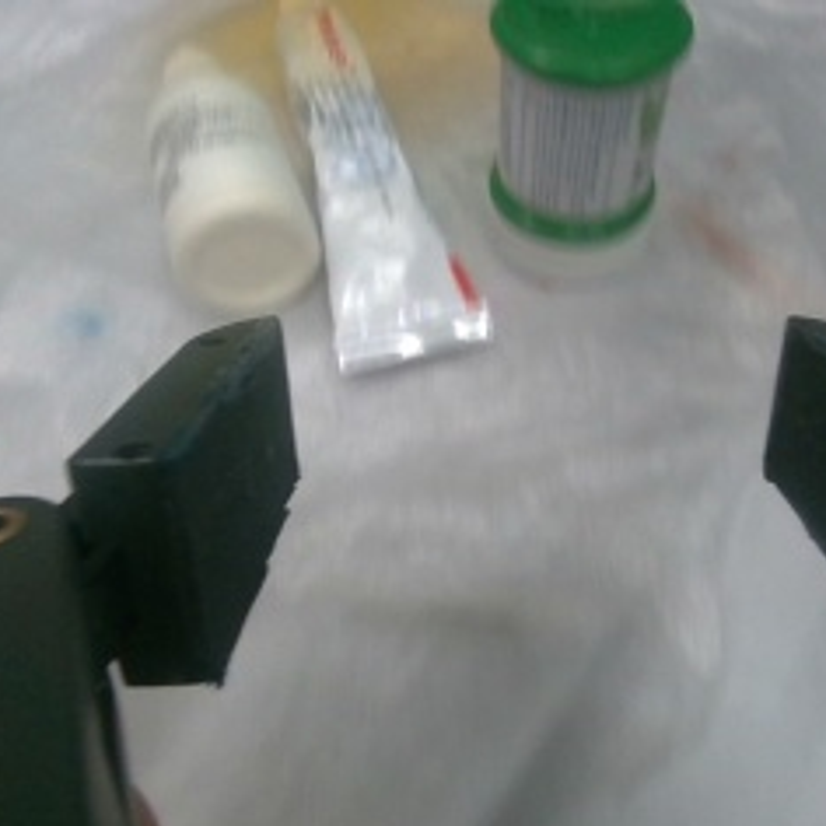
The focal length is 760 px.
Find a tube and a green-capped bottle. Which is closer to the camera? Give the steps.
Tube: pixel (383, 211), depth ~ 18.0 cm
Green-capped bottle: pixel (575, 113), depth ~ 14.7 cm
Compare the depths: 14.7 < 18.0
Closer to the camera: green-capped bottle
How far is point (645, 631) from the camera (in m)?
0.13
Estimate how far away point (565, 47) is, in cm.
14.2
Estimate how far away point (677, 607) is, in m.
0.14
